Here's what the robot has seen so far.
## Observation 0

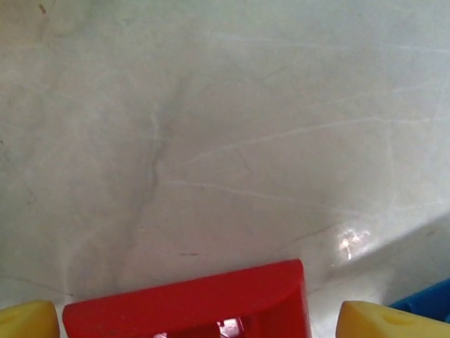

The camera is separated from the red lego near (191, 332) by 8 cm.
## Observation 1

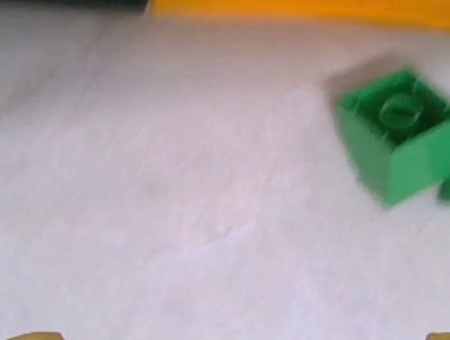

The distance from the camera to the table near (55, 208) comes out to 20 cm.
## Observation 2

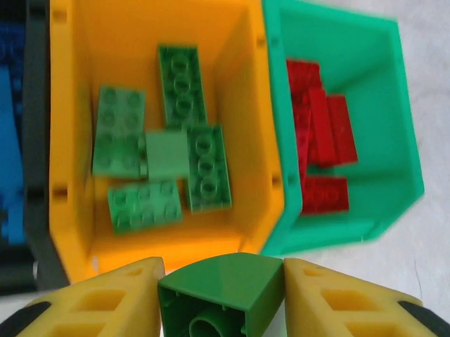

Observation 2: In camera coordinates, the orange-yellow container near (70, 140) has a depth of 13 cm.
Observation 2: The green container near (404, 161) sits 21 cm from the camera.
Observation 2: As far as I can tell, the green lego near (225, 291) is 7 cm from the camera.
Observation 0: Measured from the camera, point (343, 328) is 9 cm away.
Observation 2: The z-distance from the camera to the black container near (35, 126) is 13 cm.
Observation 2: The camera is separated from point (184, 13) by 18 cm.
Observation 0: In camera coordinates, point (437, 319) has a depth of 10 cm.
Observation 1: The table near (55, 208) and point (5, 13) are 6 cm apart.
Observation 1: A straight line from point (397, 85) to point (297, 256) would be 7 cm long.
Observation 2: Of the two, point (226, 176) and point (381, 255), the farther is point (381, 255).
